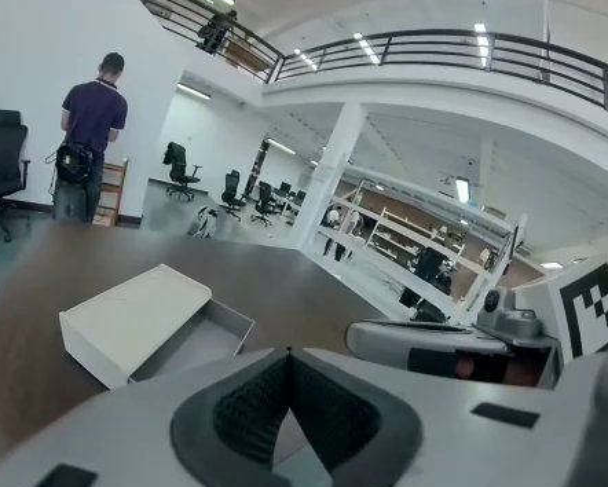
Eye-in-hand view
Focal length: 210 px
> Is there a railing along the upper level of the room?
Yes, there is.
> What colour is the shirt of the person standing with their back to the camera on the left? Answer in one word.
Purple
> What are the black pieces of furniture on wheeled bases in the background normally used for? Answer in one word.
Sitting
> Distance, the spot at (x=186, y=143) to the spot at (x=403, y=128) (metres)? Use a full sentence.
The distance separating the spot at (x=186, y=143) and the spot at (x=403, y=128) is roughly 4.67 m.
